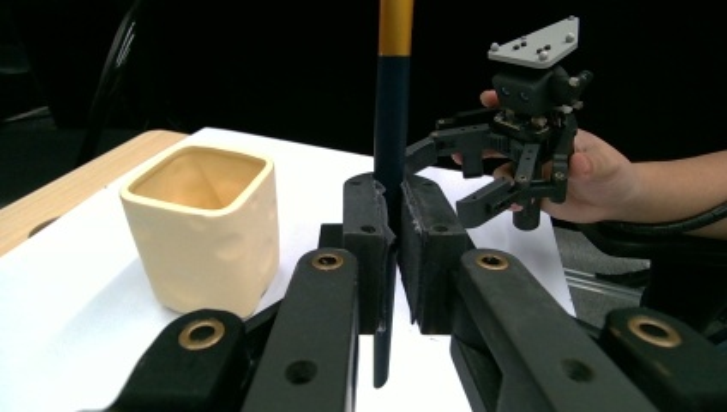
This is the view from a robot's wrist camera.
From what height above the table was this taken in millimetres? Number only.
245
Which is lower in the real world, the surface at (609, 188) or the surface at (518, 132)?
surface at (609, 188)
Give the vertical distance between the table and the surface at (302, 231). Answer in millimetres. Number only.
0
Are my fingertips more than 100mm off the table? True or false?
True
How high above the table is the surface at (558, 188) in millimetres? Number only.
125
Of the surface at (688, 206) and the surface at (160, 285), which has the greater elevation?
surface at (688, 206)
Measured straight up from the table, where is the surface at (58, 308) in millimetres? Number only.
0
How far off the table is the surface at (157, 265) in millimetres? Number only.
58
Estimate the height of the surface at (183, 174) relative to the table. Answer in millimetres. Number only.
92
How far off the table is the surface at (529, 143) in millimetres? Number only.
136
